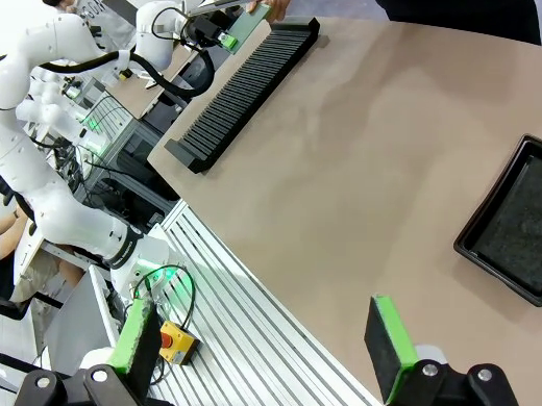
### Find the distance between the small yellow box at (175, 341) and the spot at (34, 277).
183.1 cm.

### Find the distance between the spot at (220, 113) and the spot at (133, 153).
150.1 cm.

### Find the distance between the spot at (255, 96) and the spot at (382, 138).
36.3 cm.

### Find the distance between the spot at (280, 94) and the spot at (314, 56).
12.5 cm.

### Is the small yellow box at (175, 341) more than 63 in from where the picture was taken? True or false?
False.

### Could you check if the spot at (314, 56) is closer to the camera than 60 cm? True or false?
False.

